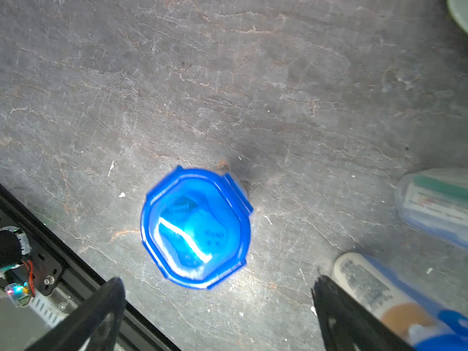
**Question:** How far left/right, up/down and in/out from the fingertips is the lid at column 197, row 210 in cm?
**Answer:** 1.8 centimeters to the left; 0.1 centimeters up; 5.7 centimeters forward.

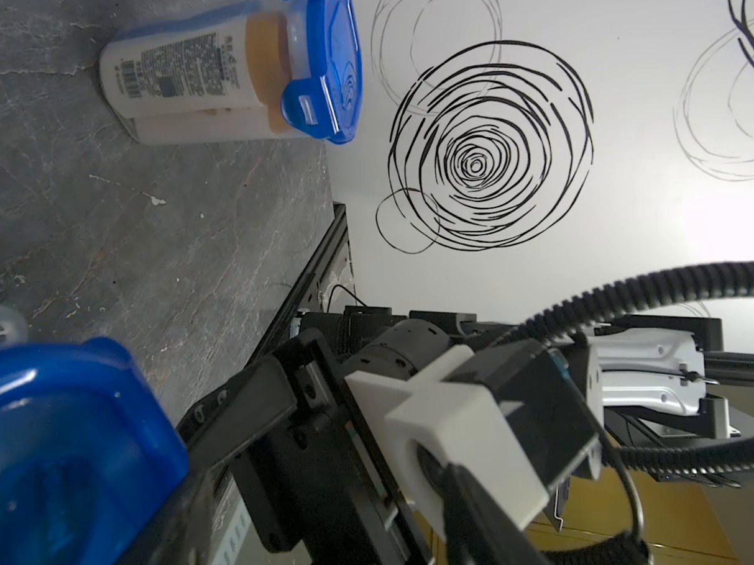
**Question:** How far left/right, up/down and in/out from the fingertips is the container at column 252, row 69 in cm?
**Answer:** 3.8 centimeters to the left; 6.5 centimeters up; 17.2 centimeters forward.

